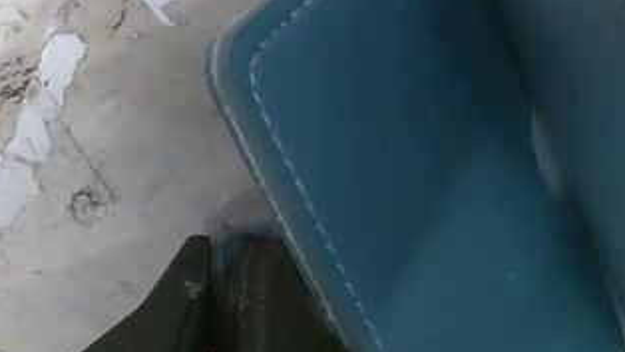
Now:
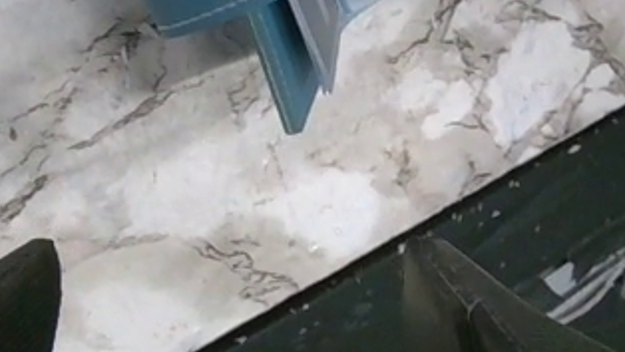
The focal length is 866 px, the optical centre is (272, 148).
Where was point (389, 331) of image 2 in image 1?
out of view
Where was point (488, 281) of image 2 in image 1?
on the gripper
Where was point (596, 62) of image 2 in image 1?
out of view
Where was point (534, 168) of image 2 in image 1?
out of view
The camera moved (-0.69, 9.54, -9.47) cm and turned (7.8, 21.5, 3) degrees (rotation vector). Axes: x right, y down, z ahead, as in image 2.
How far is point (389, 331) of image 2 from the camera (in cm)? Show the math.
In image 1: out of view, so can't triangulate
Depth ≈ 31.3 cm
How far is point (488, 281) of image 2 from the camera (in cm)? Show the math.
In image 1: it moves with the camera, so can't triangulate
Depth ≈ 11.9 cm
